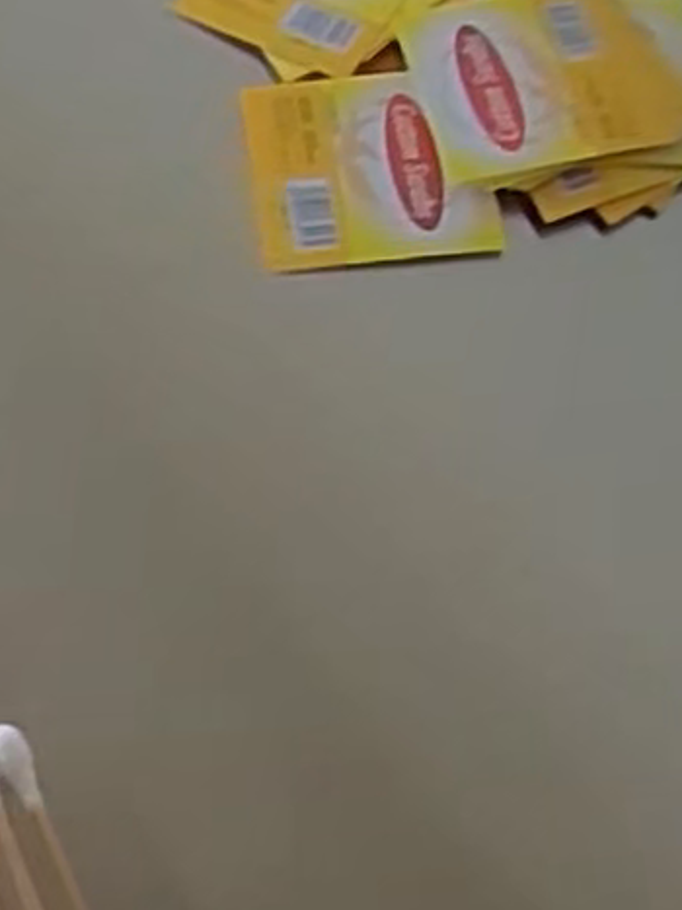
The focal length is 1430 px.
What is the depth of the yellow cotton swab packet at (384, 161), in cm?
26.5
